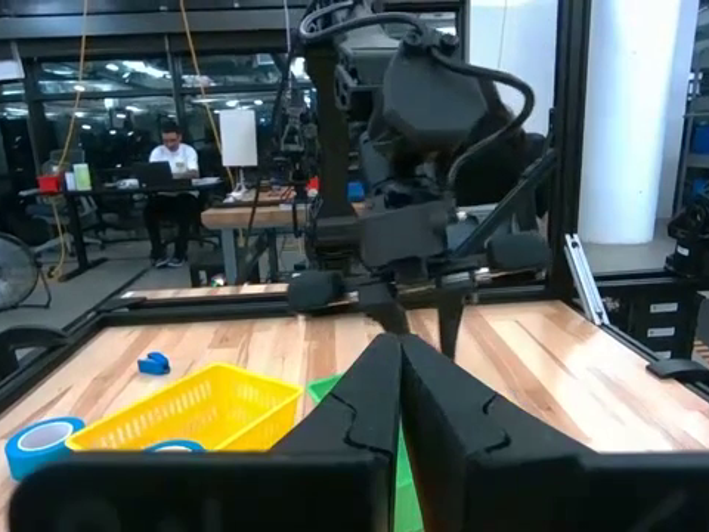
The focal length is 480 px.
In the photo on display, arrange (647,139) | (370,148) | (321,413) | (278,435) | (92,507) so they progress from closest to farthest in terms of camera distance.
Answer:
(92,507)
(321,413)
(370,148)
(278,435)
(647,139)

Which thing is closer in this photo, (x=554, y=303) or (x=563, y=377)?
(x=563, y=377)

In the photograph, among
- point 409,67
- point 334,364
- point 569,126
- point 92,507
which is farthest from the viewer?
point 569,126

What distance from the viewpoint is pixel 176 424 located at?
427 millimetres

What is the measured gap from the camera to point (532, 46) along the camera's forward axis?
3.939 meters

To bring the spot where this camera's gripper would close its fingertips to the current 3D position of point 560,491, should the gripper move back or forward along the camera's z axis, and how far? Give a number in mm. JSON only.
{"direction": "back", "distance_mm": 70}

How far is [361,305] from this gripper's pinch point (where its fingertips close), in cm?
23.7

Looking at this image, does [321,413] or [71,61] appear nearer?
[321,413]

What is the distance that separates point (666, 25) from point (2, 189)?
535.6cm

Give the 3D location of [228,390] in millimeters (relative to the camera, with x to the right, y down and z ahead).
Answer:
(-123, 122, 466)

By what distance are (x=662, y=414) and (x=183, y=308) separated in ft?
2.150

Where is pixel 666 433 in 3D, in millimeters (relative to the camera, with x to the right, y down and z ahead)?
(277, 149, 418)

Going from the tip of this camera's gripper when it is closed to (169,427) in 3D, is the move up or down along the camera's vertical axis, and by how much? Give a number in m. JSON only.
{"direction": "down", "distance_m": 0.123}

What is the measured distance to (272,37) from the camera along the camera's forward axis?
391.5 cm

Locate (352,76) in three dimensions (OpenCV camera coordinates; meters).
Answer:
(-0.002, -0.151, 0.380)

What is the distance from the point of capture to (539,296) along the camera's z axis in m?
0.771

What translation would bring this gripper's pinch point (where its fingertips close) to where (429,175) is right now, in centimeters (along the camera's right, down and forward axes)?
(4.3, -8.6, 23.7)

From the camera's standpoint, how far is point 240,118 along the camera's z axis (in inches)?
80.15

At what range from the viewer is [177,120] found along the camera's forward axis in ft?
13.302

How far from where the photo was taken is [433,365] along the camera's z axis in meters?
0.086

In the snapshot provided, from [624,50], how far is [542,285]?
345.4 centimetres

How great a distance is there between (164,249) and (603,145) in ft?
11.293

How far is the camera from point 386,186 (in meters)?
0.357

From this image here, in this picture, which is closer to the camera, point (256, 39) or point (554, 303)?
point (554, 303)

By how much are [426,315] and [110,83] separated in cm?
421.0

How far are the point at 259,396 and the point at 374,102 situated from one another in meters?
0.279

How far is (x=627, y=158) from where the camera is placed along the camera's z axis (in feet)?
11.528
